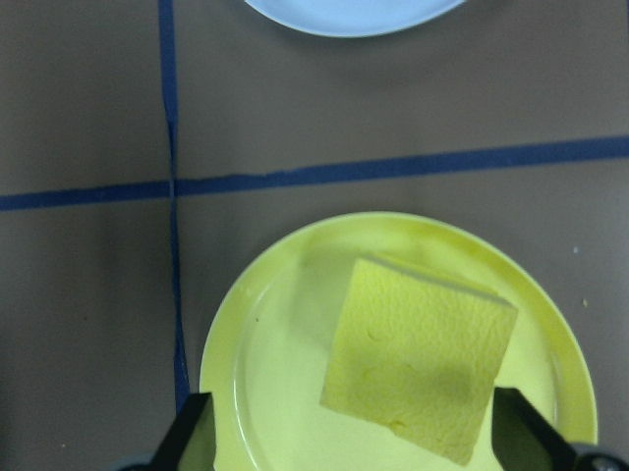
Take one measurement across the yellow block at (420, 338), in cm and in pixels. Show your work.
Real size ≈ 6.1 cm
Opposite edges: (391, 430), (438, 284)
Apparent size = sqrt((438 - 391)^2 + (430 - 284)^2) = 153 px
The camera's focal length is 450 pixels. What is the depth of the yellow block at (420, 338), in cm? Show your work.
Depth = focal length * real size / apparent size = 450 * 6.1 / 153 = 17.9 cm
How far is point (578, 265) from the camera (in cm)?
21.8
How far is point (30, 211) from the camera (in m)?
0.30
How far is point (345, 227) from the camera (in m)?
0.23
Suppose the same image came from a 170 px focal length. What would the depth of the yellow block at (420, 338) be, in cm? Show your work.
Depth = focal length * real size / apparent size = 170 * 6.1 / 153 = 6.8 cm
